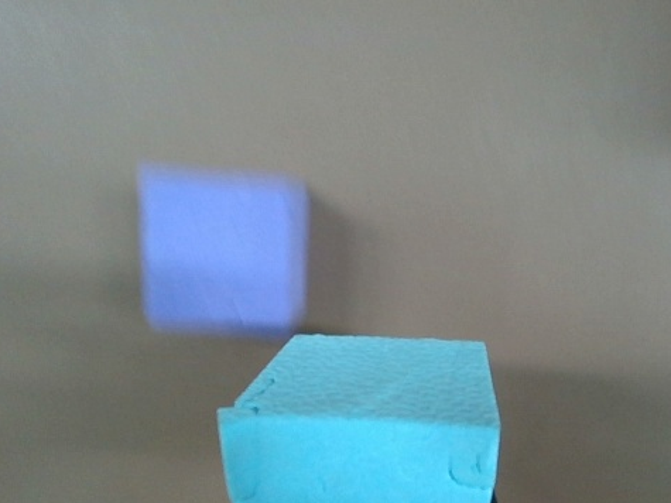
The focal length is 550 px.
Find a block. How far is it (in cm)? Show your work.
Pixel: (360, 445)
Opposite edges: (228, 489), (492, 489)
Size in the image = 492 - 228 = 264 px
True size ≈ 5.5 cm
Depth = focal length · true size / size in the image = 550 · 5.5 / 264 = 11.5 cm
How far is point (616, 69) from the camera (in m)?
0.270
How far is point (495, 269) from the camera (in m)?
0.284
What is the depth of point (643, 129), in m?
0.276
